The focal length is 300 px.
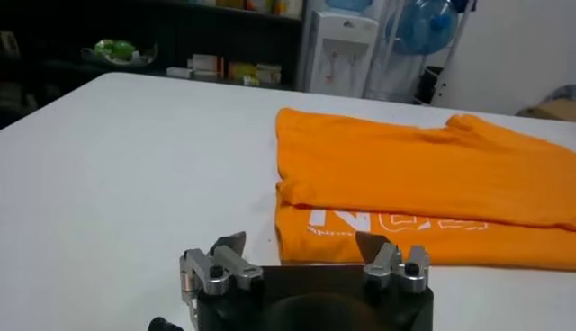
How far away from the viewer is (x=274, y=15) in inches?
58.75

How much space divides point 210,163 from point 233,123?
117mm

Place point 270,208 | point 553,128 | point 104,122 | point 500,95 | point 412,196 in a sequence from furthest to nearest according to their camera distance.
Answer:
1. point 500,95
2. point 553,128
3. point 104,122
4. point 412,196
5. point 270,208

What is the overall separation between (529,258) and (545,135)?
44.1 centimetres

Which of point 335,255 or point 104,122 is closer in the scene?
point 335,255

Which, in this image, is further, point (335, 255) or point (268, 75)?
point (268, 75)

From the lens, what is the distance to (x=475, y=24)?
5.808 ft

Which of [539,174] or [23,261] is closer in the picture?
[23,261]

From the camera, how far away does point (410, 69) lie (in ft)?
6.25

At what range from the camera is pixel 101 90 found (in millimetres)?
487

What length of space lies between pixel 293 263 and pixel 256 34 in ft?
5.74

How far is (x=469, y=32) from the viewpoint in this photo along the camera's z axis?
179.3 centimetres

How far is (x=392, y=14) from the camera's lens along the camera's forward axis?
1.53m

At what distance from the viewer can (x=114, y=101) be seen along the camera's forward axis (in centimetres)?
45.9

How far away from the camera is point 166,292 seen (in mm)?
202

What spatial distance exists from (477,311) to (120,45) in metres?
1.84

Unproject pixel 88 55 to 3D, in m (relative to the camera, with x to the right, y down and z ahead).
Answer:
(-1.078, -0.602, 1.561)

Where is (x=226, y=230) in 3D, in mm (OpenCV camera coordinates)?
(-56, 55, 258)

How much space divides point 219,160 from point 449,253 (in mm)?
259

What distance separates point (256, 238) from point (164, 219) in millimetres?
84

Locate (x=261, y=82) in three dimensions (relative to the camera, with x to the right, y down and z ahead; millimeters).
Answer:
(-173, -507, 1745)

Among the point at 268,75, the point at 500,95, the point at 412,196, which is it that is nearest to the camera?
the point at 412,196

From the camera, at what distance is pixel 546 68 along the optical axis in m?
1.93
